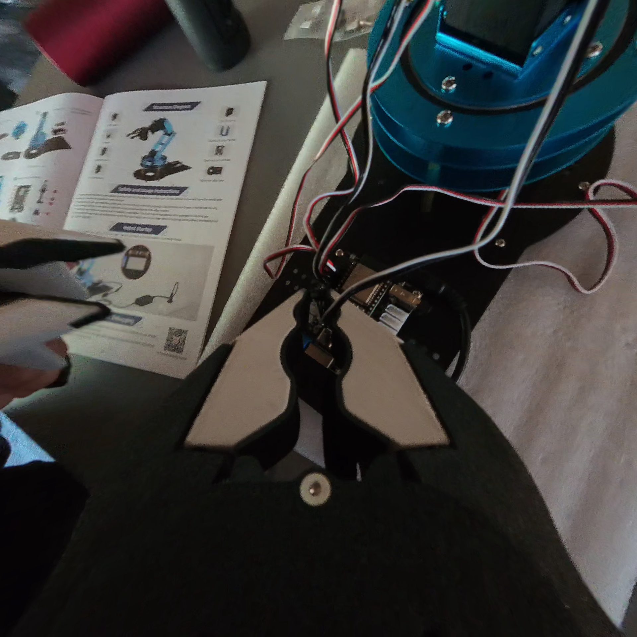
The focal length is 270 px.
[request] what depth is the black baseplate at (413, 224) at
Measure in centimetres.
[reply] 18.3 centimetres.
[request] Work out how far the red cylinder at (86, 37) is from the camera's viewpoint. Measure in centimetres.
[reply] 27.9 centimetres.
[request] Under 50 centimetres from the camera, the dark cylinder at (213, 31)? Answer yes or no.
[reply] Yes.
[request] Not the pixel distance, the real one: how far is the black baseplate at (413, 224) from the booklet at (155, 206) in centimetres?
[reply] 24.4 centimetres.
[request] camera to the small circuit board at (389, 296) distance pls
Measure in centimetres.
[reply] 15.6 centimetres.
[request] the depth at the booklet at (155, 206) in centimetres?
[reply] 26.3 centimetres.
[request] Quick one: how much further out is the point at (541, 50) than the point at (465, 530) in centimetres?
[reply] 5.9 centimetres.
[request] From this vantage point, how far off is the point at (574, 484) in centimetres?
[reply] 14.4 centimetres.
